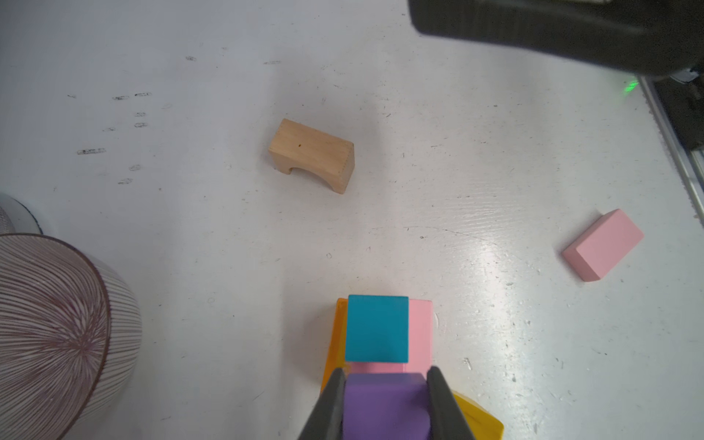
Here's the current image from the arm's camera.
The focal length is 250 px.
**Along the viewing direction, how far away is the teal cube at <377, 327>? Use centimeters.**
11.7

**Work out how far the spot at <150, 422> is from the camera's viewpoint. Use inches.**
6.5

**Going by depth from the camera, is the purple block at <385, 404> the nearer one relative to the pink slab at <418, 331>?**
Yes

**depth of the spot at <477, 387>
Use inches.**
7.2

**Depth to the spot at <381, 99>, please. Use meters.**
0.242

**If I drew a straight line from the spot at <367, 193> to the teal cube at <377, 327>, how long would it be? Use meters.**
0.125

